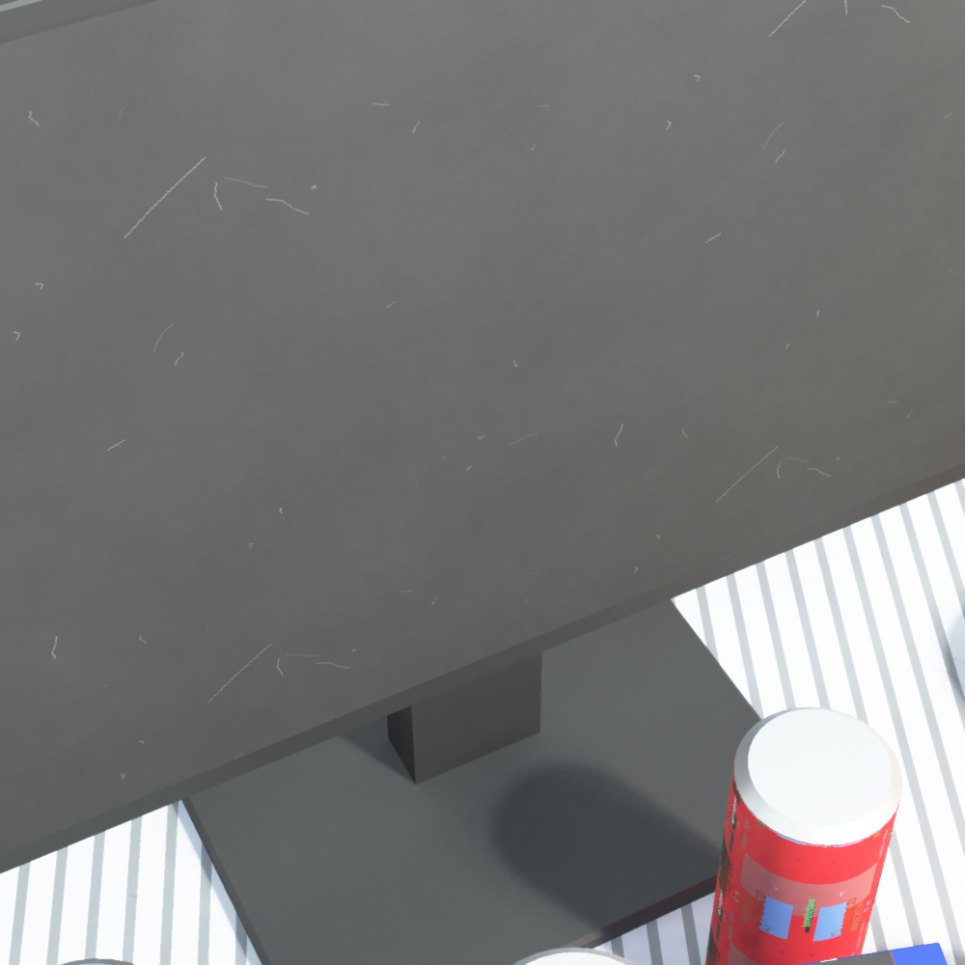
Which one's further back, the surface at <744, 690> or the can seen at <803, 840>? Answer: the surface at <744, 690>
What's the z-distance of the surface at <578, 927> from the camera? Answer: 72.4 centimeters
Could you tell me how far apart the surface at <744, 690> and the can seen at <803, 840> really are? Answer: 20.5 centimeters
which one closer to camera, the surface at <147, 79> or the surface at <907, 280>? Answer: the surface at <147, 79>
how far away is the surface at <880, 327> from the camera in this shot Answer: 69.5 centimeters
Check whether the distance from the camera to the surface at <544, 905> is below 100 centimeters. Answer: yep
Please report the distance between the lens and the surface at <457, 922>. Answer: 72.6 centimeters
